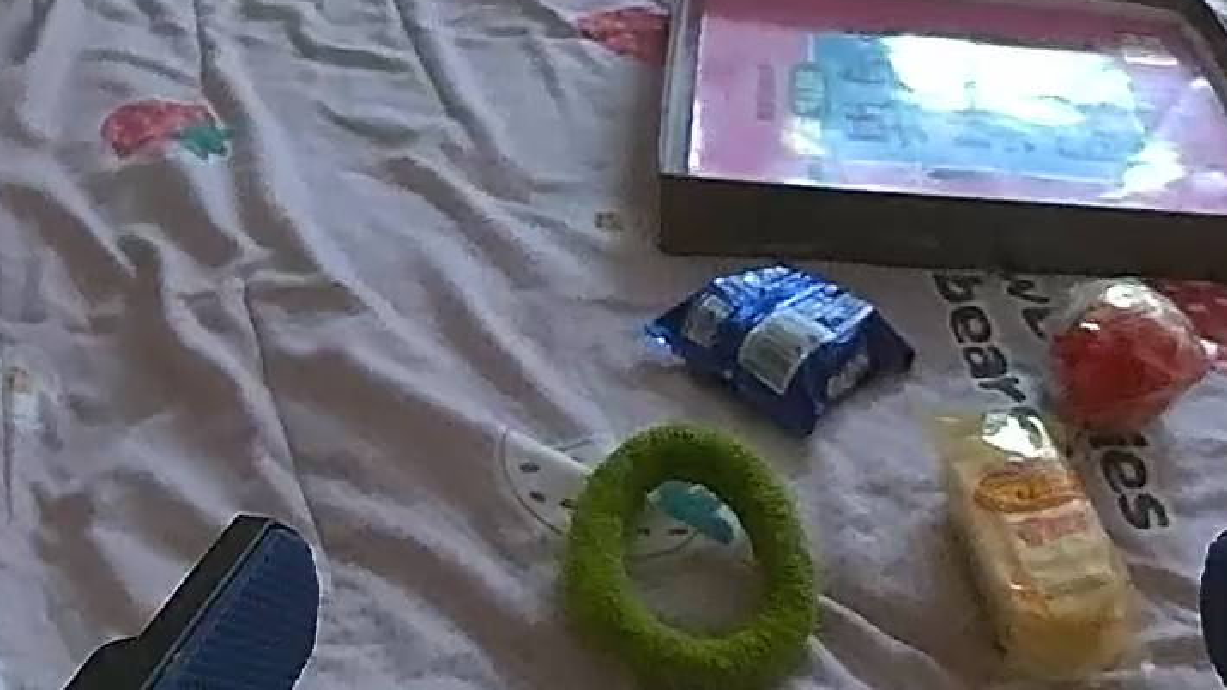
(1) Would a robot that believes the fuzzy green scrunchie is further right than the yellow snack pack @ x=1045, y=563 in this view be mistaken?
Solution: Yes.
(2) Cutting a strip off one side of this photo to lose the red snack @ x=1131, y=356 but keep the fuzzy green scrunchie, which side should I cut, left or right?
Solution: Right.
(3) Where should a robot be, right or left of the red snack, to push it away from the side edge of the picture it's nearest?
Solution: Right.
(4) If a scanner read this picture from top to bottom, which of the red snack or the yellow snack pack would get scanned first?
Solution: The red snack.
